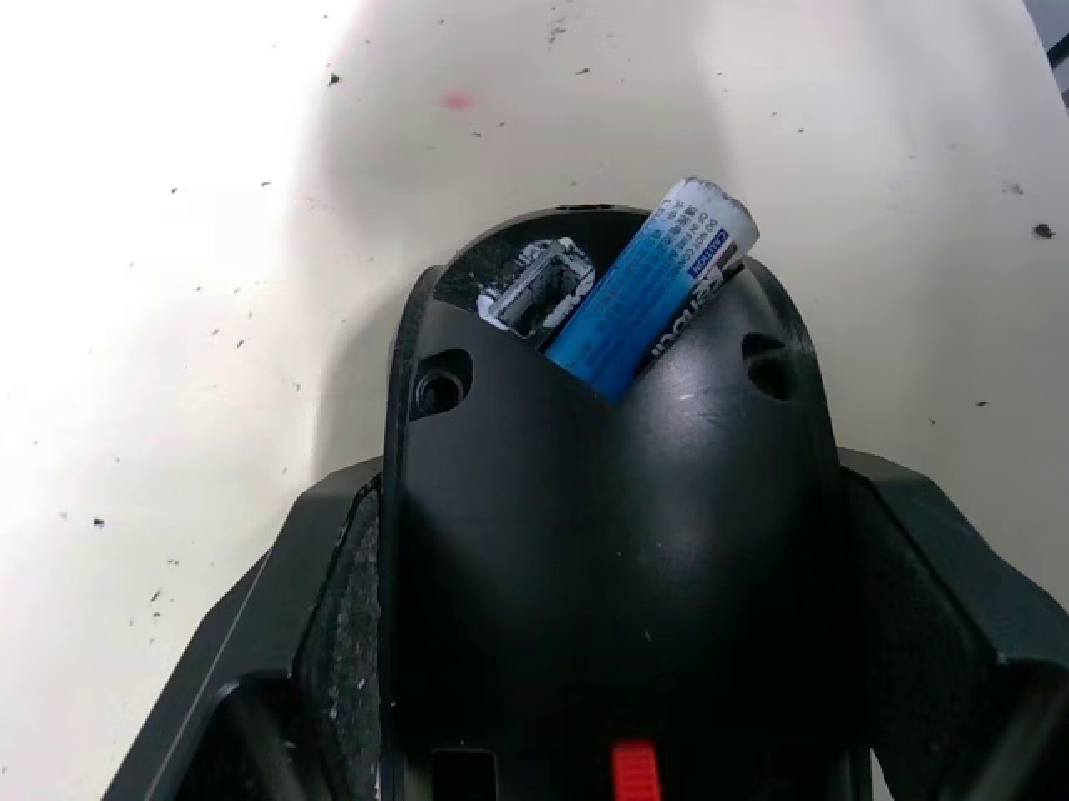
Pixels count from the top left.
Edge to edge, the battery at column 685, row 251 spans 1.2 centimeters.
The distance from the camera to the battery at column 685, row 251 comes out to 8.8 centimeters.
